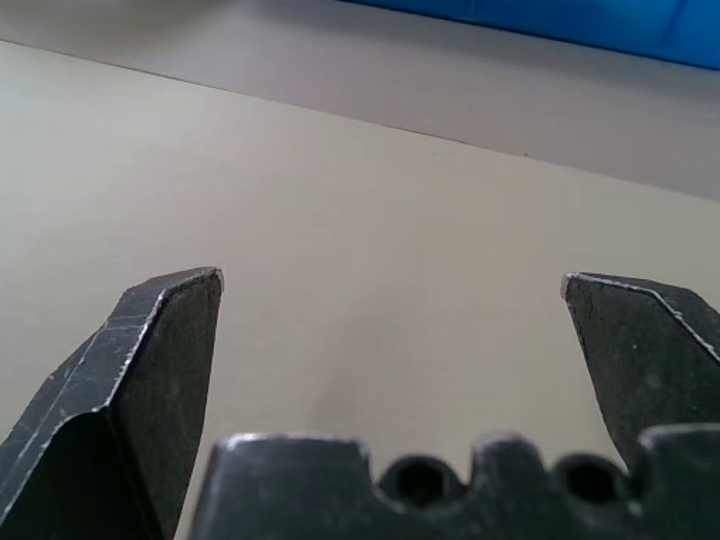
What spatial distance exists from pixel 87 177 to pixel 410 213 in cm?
11.4

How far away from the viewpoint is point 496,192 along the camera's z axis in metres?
0.205

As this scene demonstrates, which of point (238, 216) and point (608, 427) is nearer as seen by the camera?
point (608, 427)

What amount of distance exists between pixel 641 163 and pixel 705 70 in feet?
0.428

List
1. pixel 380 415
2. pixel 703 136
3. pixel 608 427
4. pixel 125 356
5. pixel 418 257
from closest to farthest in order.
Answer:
pixel 125 356 → pixel 608 427 → pixel 380 415 → pixel 418 257 → pixel 703 136

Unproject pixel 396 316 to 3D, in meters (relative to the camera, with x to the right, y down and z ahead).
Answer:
(0.010, 0.013, 0.155)

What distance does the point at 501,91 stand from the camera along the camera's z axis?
10.54 inches

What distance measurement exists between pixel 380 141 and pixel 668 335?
0.168m

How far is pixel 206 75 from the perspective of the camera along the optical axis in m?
0.259

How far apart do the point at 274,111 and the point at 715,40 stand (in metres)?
0.239

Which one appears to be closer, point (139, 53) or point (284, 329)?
point (284, 329)

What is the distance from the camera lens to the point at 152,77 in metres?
0.255

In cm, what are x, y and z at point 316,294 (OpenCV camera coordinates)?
(-1.2, 0.7, 16.0)

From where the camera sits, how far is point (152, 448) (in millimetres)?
65

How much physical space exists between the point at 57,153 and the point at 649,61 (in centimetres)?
30.1

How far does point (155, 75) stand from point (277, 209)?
0.117m

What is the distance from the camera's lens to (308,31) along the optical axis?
303 millimetres

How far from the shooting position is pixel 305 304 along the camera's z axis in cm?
15.7

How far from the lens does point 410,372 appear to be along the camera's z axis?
14.2 centimetres

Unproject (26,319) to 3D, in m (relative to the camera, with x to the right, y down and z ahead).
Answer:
(-0.090, 0.013, 0.149)

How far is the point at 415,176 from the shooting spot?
0.208 m

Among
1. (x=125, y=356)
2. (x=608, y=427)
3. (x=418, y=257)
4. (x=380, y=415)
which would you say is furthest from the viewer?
(x=418, y=257)

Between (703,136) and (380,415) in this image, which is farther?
(703,136)
